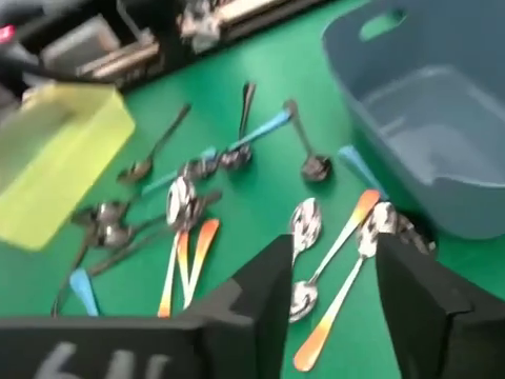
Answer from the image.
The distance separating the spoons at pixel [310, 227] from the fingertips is 24.8 centimeters.
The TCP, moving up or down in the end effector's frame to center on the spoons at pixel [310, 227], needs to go 10.5 centimeters down.
